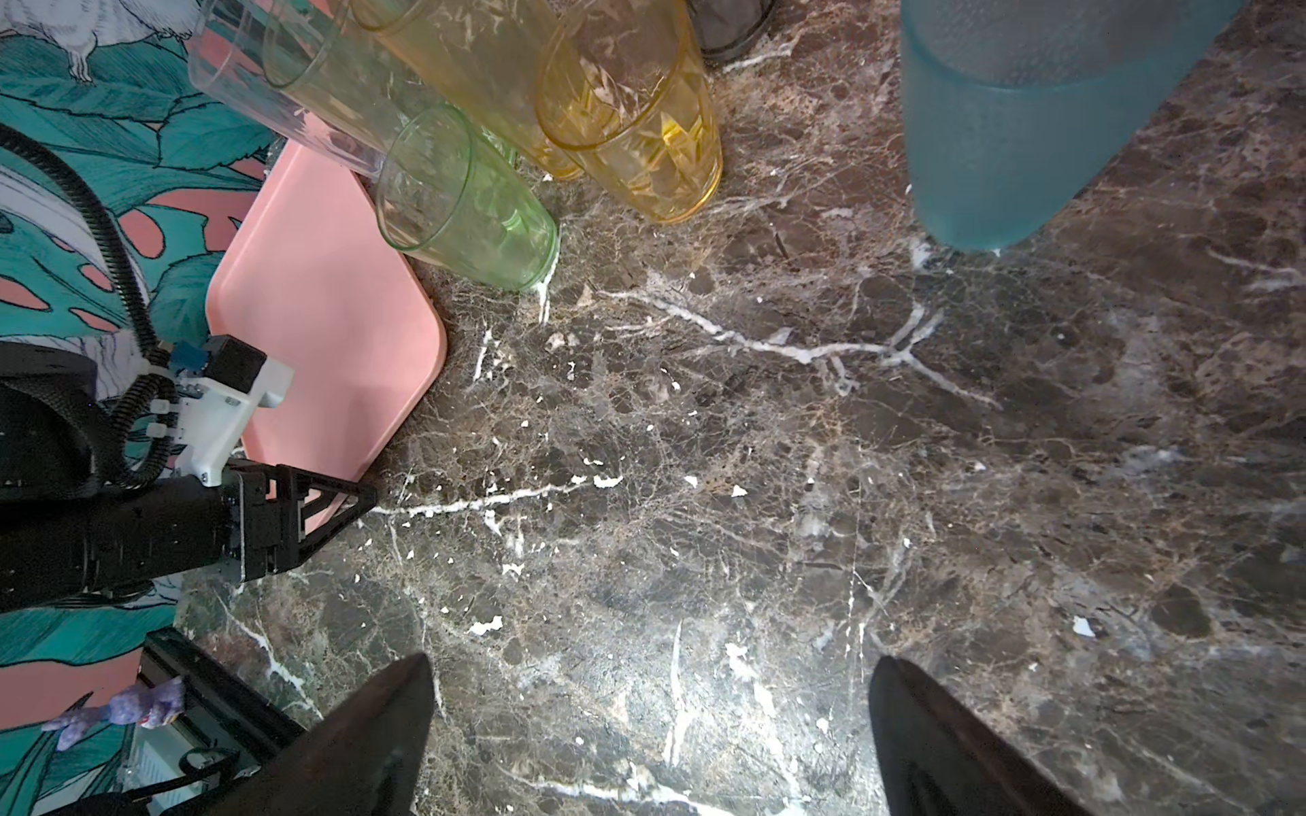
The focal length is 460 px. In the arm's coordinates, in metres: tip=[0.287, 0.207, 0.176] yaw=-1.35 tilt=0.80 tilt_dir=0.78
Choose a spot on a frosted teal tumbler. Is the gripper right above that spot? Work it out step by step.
Frosted teal tumbler: pixel (1024, 128)
Going straight down, the gripper lands at: (794, 580)
Error right in the picture: about 0.090 m
Error up in the picture: about 0.132 m
Picture right, in the arm's axes = (cos(yaw), sin(yaw)) = (cos(-1.35), sin(-1.35)) = (0.219, -0.976)
Picture up, in the arm's axes = (-sin(yaw), cos(yaw)) = (0.976, 0.219)
Move = error right * picture right + error up * picture up = 0.090 * (0.219, -0.976) + 0.132 * (0.976, 0.219) = (0.149, -0.059) m
Target = tip + move = (0.287, 0.207) + (0.149, -0.059) = (0.436, 0.148) m
Length of the move = sqrt(0.149^2 + (-0.059)^2) = 0.160 m
Lined up (within 0.02 m)? 0.160 >= 0.02, so no
